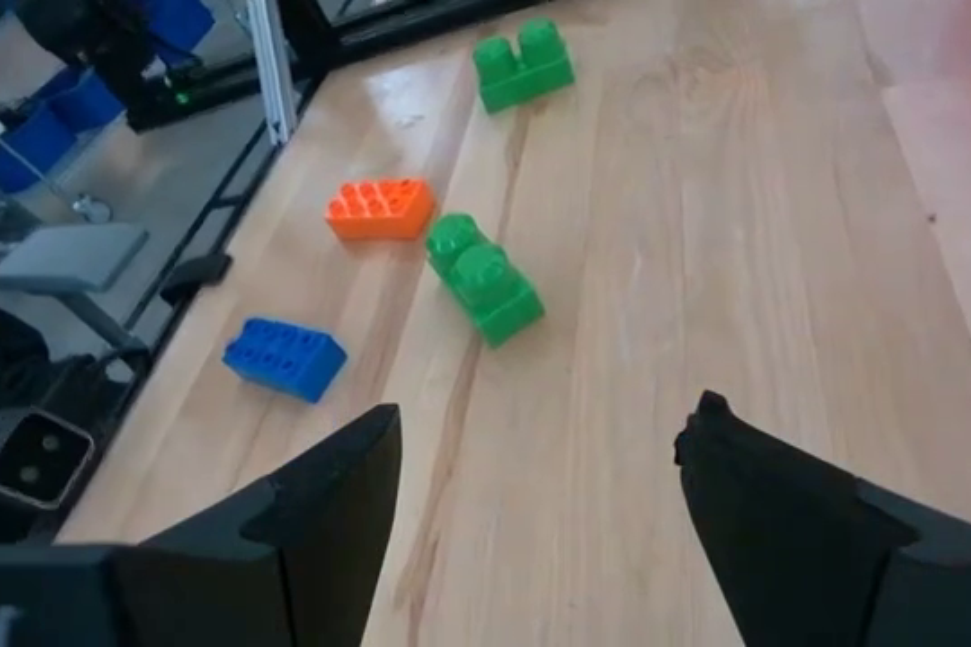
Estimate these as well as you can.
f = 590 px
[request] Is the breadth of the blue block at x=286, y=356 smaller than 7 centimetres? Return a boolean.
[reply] True
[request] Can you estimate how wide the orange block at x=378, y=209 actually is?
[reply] 3.6 centimetres.
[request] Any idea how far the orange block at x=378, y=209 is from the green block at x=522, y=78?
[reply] 13.1 centimetres.
